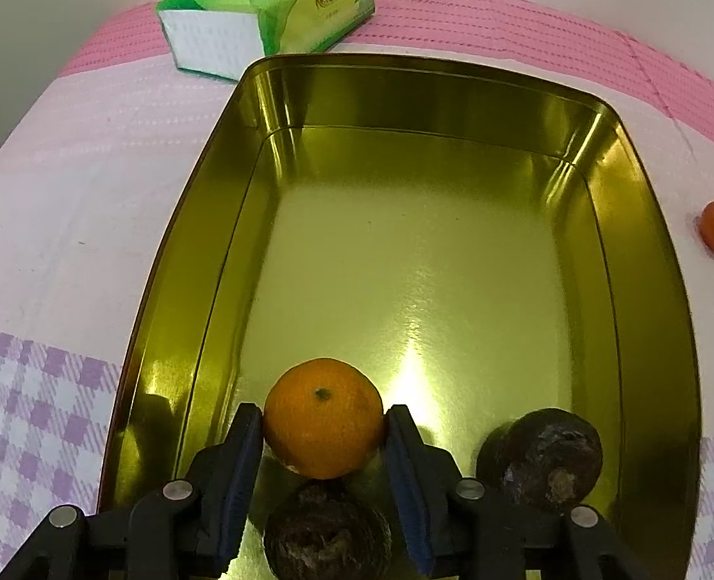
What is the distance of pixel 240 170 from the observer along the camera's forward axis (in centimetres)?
16.3

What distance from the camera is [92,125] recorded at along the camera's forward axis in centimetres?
22.1

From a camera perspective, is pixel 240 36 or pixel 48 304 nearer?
pixel 48 304

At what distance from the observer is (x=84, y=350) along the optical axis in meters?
0.147

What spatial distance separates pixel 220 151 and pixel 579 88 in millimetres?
253

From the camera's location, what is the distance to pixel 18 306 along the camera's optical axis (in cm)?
15.8

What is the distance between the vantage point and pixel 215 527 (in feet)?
0.213

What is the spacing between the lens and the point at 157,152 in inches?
7.87

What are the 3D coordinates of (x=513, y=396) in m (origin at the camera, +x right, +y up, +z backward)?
(0.060, -0.040, -0.139)

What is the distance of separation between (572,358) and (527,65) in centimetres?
21.8

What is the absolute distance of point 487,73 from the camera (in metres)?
0.155

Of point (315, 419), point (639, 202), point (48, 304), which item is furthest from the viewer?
point (48, 304)

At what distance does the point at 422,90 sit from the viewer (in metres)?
0.170

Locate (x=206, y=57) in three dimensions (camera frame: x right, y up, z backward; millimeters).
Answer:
(-96, 157, -216)

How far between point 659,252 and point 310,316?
14.2cm

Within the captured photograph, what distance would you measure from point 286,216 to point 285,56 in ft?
0.252

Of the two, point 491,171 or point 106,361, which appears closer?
point 106,361

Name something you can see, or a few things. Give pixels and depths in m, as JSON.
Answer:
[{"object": "gold tin", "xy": [198, 238], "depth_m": 0.133}, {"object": "green tissue pack", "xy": [268, 7], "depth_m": 0.173}, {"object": "orange mandarin", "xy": [323, 417], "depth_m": 0.107}]
